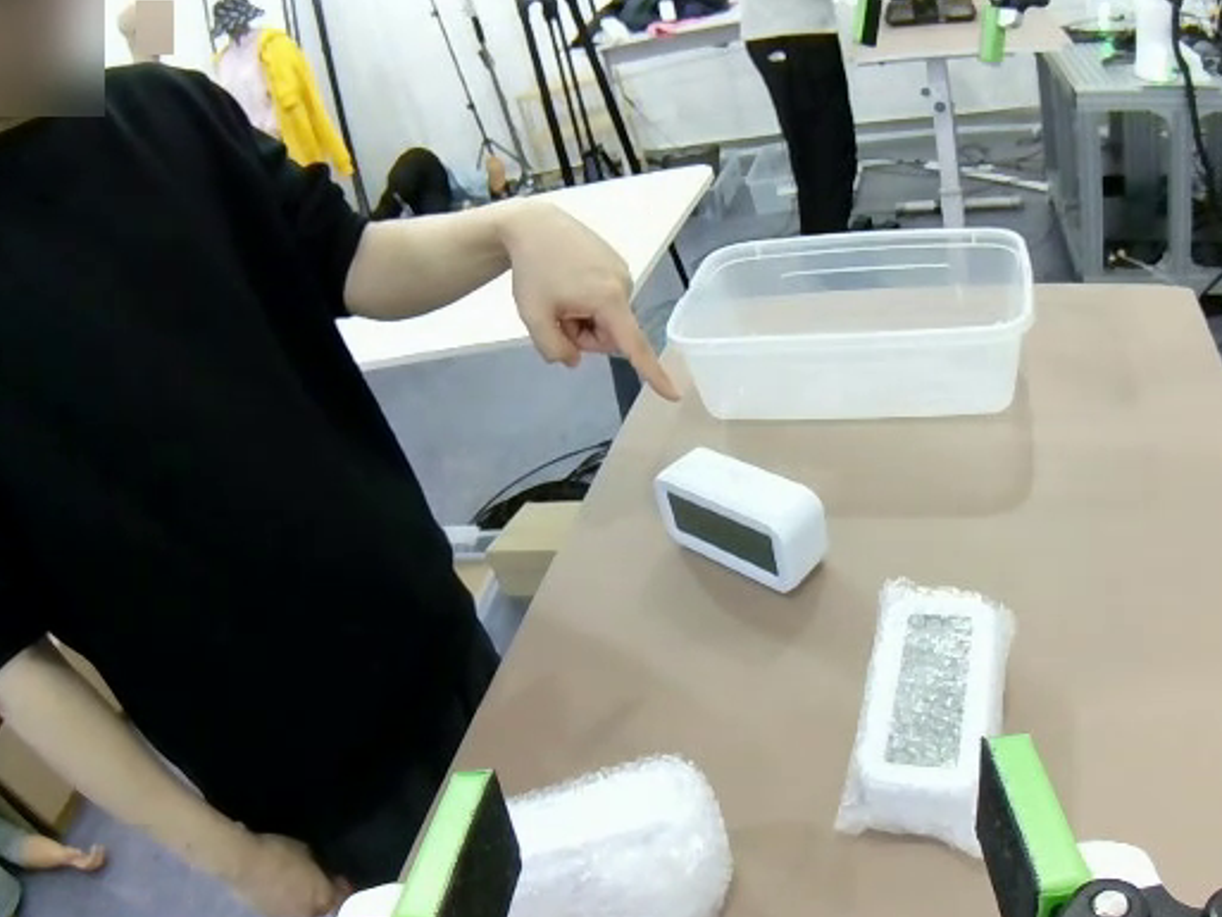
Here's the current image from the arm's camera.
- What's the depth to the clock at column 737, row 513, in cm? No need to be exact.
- About 62 cm.
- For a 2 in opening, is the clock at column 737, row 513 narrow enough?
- No.
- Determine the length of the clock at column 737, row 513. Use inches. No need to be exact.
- About 6 in.
